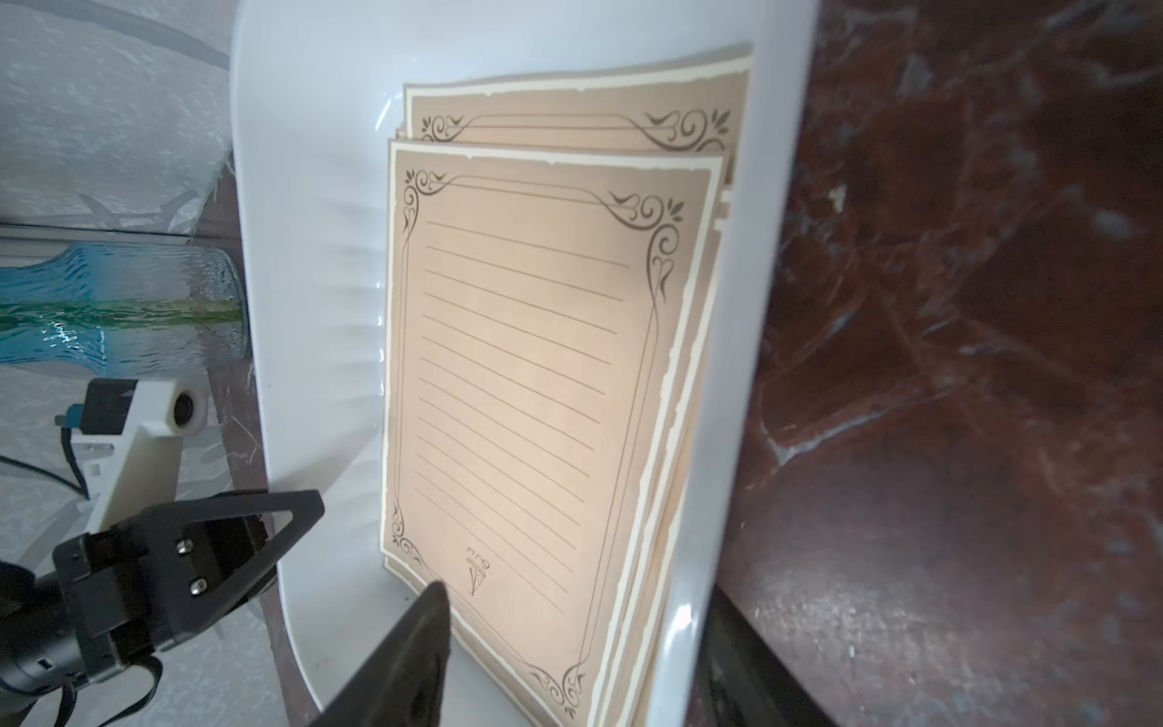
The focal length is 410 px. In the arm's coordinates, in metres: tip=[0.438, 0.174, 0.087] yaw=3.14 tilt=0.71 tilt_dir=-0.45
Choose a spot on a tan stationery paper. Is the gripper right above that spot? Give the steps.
Tan stationery paper: at (551, 274)
Going straight down, the gripper lands at: (681, 493)
Error right in the picture ≈ -0.057 m
Error up in the picture ≈ 0.072 m
Picture right, in the arm's axes = (cos(yaw), sin(yaw)) = (cos(3.14), sin(3.14)) = (-1.000, 0.002)
Picture up, in the arm's axes = (-sin(yaw), cos(yaw)) = (-0.002, -1.000)
Move = error right * picture right + error up * picture up = -0.057 * (-1.000, 0.002) + 0.072 * (-0.002, -1.000) = (0.057, -0.072) m
Target = tip + move = (0.438, 0.174) + (0.057, -0.072) = (0.495, 0.102) m
Distance to move = sqrt(0.057^2 + (-0.072)^2) = 0.092 m
Lined up (within 0.02 m)? 0.092 >= 0.02, so no
